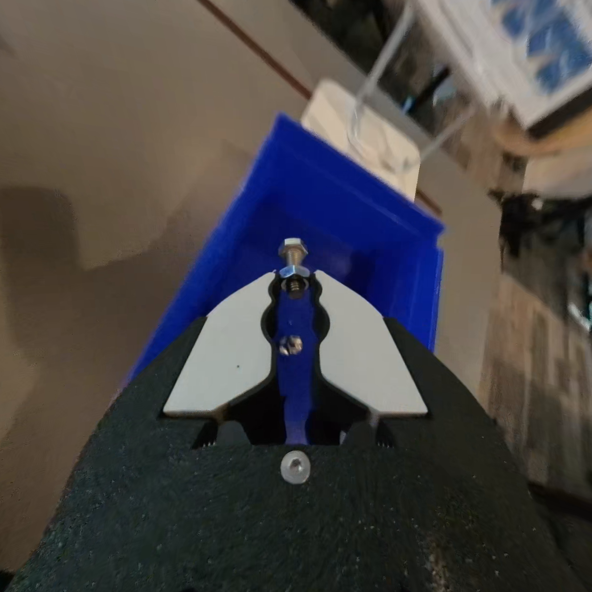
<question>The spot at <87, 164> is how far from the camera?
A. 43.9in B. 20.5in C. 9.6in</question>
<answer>C. 9.6in</answer>
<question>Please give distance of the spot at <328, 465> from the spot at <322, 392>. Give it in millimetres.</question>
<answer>22mm</answer>
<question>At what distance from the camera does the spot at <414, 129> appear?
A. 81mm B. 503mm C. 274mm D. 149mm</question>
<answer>B. 503mm</answer>
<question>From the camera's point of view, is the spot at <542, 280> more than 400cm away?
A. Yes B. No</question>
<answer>B. No</answer>
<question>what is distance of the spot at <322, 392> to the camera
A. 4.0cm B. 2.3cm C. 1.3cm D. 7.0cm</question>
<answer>D. 7.0cm</answer>
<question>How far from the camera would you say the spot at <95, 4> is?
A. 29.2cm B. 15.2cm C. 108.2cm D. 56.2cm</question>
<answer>A. 29.2cm</answer>
